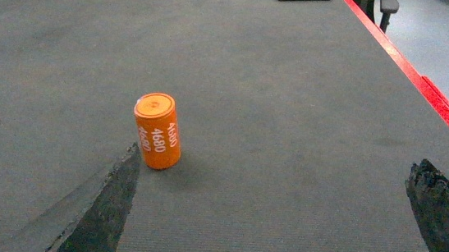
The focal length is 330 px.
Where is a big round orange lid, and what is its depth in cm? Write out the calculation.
Location: (152, 106)
Endpoints: (135, 105), (174, 105)
Span in the image = 174 - 135 = 39 px
Real span ≈ 4.3 cm
Distance from the camera = focal length × real span / span in the image = 330 × 4.3 / 39 = 36.4 cm
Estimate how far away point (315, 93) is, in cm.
54.7
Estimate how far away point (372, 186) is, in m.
0.375
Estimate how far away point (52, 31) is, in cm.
75.1
